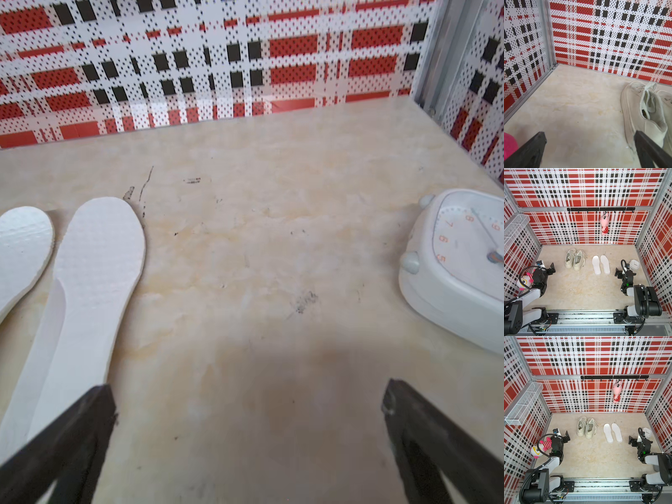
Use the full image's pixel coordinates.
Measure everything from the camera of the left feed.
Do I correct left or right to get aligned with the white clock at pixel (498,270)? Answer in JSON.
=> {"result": "right"}
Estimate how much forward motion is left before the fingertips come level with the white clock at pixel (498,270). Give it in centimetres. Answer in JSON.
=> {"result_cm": 7.9}
